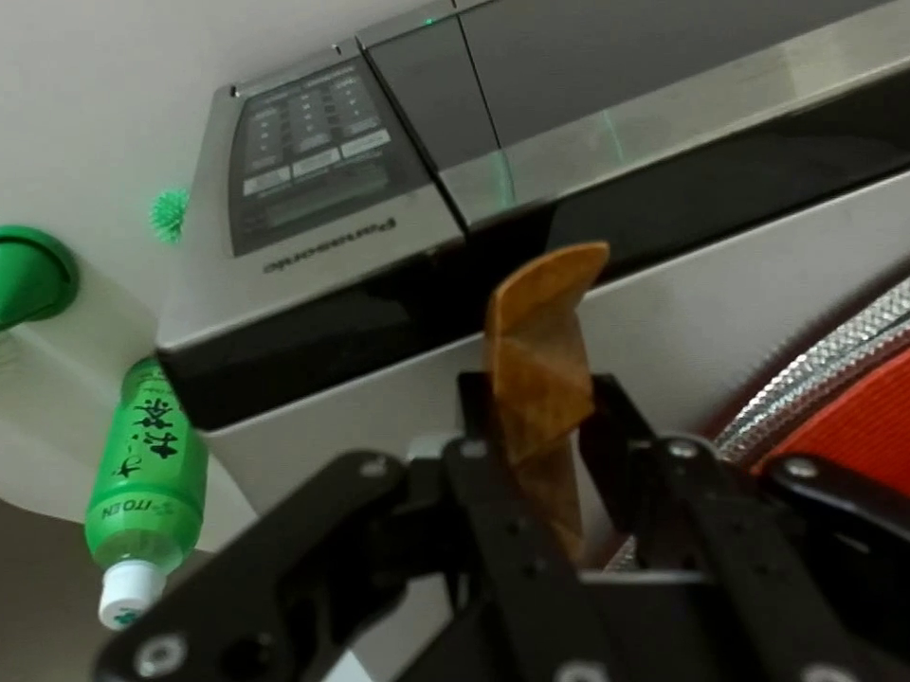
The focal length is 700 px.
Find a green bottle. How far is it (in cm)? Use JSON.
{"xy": [150, 486], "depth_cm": 41.9}
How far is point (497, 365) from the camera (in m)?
0.151
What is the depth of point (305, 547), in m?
0.099
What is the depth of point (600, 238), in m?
0.184
